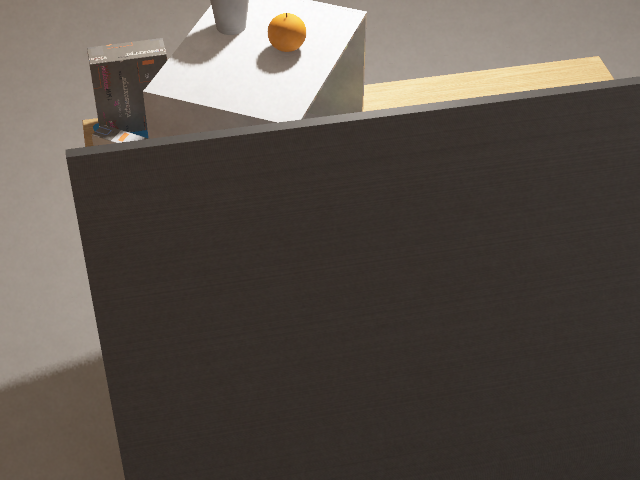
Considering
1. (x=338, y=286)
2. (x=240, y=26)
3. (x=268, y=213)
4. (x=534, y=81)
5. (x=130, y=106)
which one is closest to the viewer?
(x=268, y=213)

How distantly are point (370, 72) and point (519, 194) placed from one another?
2.056 metres

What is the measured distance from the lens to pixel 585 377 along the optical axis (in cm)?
256.2

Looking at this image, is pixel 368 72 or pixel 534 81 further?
pixel 368 72

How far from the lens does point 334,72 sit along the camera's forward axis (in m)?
2.660

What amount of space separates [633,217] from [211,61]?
878mm

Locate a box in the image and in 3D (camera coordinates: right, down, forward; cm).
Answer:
(124, 81), at (-42.8, -34.7, 262.3)

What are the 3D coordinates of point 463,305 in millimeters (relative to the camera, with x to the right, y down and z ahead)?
(277, 127, 2317)

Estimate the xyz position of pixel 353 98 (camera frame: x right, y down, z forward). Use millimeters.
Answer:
(75, -317, 2689)

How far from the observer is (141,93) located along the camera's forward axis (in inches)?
104.55

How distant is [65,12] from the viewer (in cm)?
438.9

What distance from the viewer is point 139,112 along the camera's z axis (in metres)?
2.689

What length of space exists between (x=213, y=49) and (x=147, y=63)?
9.30 inches

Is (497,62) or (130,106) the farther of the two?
(497,62)

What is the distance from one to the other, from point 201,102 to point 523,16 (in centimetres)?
236.4

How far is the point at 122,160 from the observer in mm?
1901

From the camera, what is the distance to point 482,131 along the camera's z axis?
202.0cm

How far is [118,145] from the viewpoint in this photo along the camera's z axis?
74.65 inches
